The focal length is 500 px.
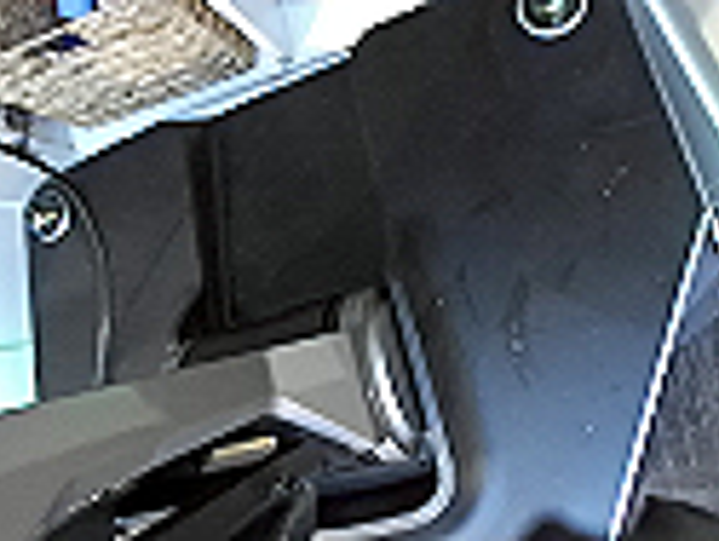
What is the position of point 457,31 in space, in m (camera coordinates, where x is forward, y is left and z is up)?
(0.428, -0.085, 0.205)

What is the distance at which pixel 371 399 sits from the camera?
31.6 centimetres

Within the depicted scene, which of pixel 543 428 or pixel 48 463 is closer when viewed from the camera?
pixel 48 463

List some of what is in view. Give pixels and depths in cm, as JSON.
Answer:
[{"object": "woven basket", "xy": [94, 60], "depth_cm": 61.2}]

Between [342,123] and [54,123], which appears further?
[54,123]

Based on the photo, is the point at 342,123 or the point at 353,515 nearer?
the point at 353,515

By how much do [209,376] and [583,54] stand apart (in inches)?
14.28

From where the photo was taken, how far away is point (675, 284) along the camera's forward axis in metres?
0.340

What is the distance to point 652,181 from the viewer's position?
1.164ft

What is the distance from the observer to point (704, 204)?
33.9 centimetres

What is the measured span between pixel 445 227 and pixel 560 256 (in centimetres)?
9.2

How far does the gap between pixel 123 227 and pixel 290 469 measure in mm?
373

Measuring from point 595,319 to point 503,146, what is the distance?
15.3 centimetres

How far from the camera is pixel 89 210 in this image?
0.553 meters

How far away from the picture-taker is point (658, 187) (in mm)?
353

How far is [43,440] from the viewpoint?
14.6 cm

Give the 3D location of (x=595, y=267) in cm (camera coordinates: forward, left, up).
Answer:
(36.0, -17.4, 0.2)

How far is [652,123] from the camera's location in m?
0.360
